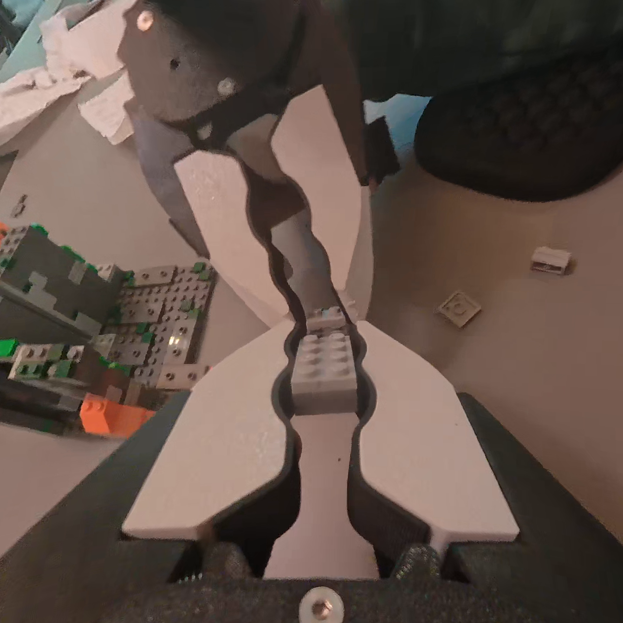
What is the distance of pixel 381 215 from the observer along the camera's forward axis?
25.5cm

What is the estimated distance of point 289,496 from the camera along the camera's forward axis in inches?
2.79

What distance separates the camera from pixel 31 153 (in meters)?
0.48

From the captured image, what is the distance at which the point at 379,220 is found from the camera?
0.25m

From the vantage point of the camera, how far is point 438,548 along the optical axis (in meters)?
0.06

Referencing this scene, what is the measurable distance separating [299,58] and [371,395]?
13.1 centimetres

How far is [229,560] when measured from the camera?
5.4 cm

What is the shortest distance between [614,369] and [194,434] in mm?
181

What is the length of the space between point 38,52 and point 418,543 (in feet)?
3.10

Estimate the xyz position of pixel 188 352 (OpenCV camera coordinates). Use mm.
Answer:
(-77, 27, 240)

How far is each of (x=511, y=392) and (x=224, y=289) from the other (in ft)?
0.62

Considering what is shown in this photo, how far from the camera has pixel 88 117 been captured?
1.532ft

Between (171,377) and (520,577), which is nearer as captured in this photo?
(520,577)

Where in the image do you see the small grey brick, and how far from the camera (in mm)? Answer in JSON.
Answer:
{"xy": [328, 316], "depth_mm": 149}

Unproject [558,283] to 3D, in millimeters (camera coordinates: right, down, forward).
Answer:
(128, -13, 190)

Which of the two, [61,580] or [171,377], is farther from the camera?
[171,377]

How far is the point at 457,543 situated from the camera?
0.06 meters

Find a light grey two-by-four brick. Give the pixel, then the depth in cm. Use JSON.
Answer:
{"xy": [324, 372], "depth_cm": 9.6}
